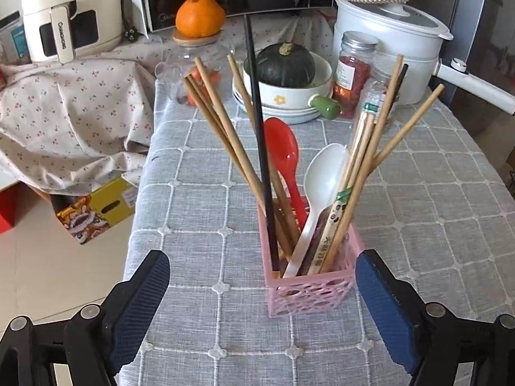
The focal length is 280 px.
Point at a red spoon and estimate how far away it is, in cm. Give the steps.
Location: (282, 152)
Endpoints: (276, 118), (301, 227)
Size in the image = √((301 - 276)² + (227 - 118)²) = 112 px
Actual size ≈ 9.2 cm
Depth = focal length × actual size / size in the image = 280 × 9.2 / 112 = 23.0 cm
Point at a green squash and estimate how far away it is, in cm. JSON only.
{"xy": [285, 65], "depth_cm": 40.5}
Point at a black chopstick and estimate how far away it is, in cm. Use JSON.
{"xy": [257, 108], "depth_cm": 17.2}
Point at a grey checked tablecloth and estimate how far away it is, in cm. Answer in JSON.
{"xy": [431, 200], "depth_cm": 35.6}
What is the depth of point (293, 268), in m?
0.231
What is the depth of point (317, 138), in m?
0.435
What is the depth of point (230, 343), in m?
0.232
